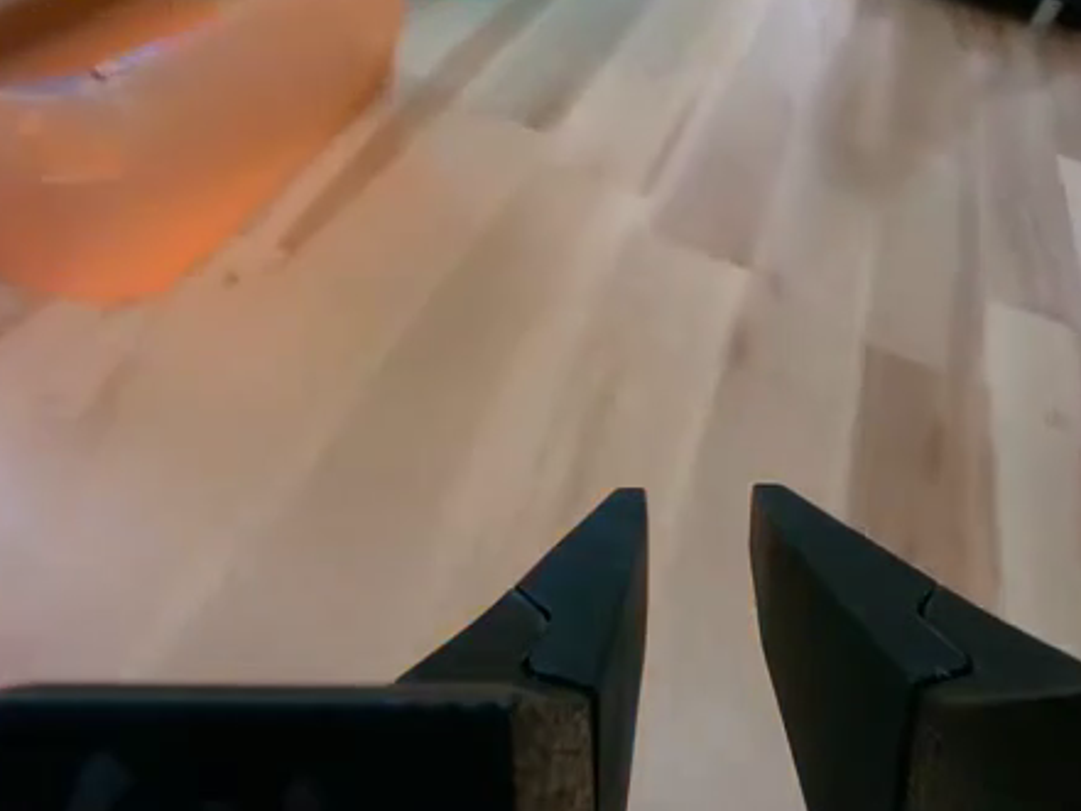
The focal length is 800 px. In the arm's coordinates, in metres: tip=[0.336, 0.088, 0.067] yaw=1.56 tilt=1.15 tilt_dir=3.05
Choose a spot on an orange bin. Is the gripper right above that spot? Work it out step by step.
Orange bin: at (72, 184)
Spot straight below the gripper: (616, 746)
Offset right in the image ~ -0.137 m
Offset up in the image ~ 0.096 m
Image right, in the arm's axes = (cos(yaw), sin(yaw)) = (cos(1.56), sin(1.56)) = (0.011, 1.000)
Image up, in the arm's axes = (-sin(yaw), cos(yaw)) = (-1.000, 0.011)
Move = offset right * image right + offset up * image up = -0.137 * (0.011, 1.000) + 0.096 * (-1.000, 0.011) = (-0.098, -0.136) m
Goal = tip + move = (0.336, 0.088) + (-0.098, -0.136) = (0.238, -0.048) m
Length of the move = sqrt((-0.098)**2 + (-0.136)**2) = 0.168 m
Lined up (within 0.02 m)? 0.168 >= 0.02, so no
